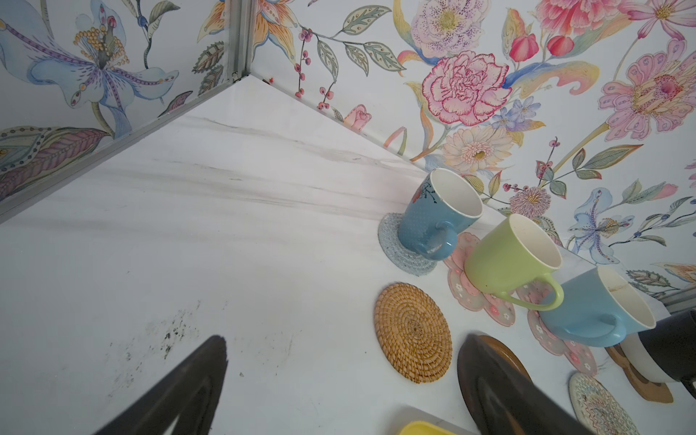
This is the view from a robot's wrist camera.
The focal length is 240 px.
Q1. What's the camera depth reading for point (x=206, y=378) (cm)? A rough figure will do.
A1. 8

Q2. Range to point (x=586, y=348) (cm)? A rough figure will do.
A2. 40

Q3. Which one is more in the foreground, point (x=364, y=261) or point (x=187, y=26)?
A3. point (x=364, y=261)

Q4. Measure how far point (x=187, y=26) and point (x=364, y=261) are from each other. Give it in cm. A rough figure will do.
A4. 44

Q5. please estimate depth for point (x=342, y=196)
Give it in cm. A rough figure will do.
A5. 40

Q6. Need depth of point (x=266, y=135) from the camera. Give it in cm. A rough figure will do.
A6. 41

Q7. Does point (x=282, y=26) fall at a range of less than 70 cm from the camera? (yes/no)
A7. yes

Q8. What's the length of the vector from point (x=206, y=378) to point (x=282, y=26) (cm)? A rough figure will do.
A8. 57

